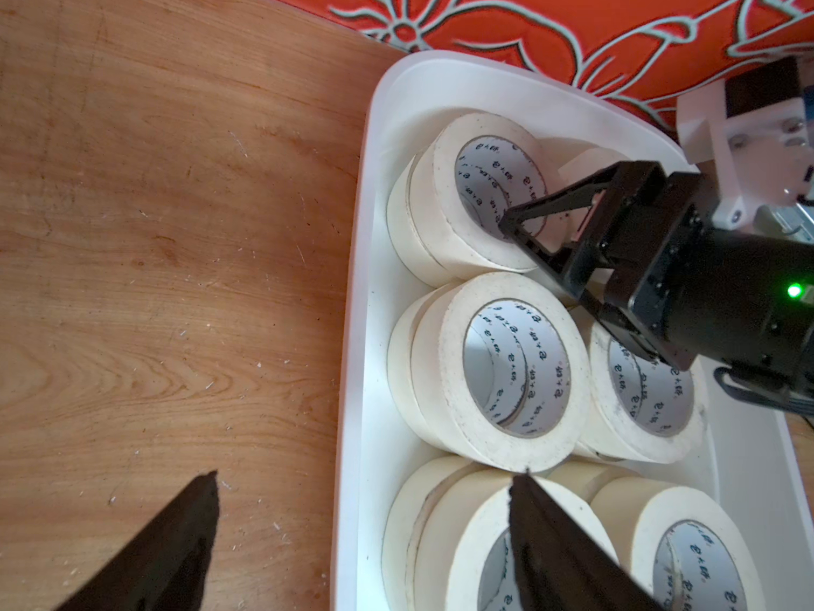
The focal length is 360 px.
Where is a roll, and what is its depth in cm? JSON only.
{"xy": [498, 351], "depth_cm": 28.2}
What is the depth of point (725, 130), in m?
0.197
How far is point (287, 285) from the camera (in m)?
0.265
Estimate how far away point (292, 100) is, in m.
0.313
